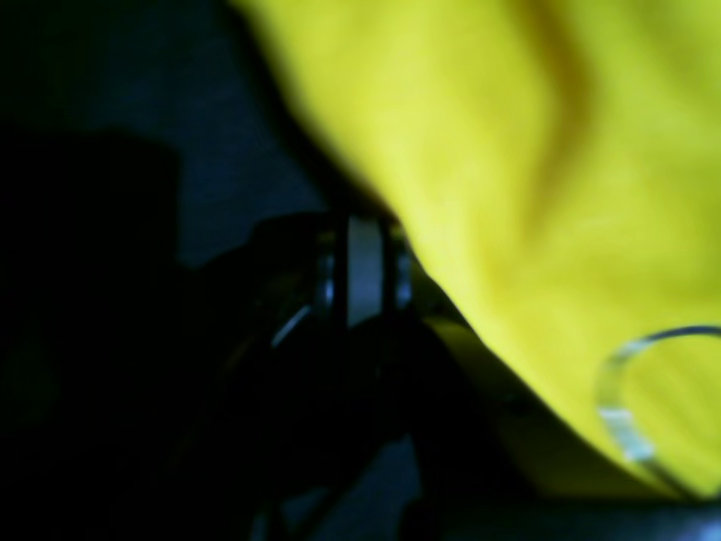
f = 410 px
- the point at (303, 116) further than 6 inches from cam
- No
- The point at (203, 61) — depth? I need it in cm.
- Looks like 11.2 centimetres.
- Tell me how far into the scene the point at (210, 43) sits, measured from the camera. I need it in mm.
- Roughly 111 millimetres.
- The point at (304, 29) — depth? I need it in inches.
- It's roughly 4.3 inches from the lens.
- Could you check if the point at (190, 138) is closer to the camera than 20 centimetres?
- Yes
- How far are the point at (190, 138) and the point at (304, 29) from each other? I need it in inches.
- Somewhere around 1.7 inches.
